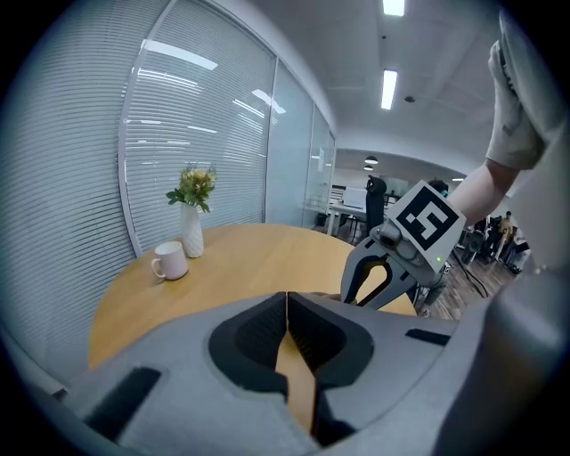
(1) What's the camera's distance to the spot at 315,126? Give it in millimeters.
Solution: 1882 mm
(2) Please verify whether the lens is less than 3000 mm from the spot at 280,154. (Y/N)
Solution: Y
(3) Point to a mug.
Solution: 167,261
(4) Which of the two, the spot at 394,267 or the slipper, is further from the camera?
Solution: I can't see the slipper here.
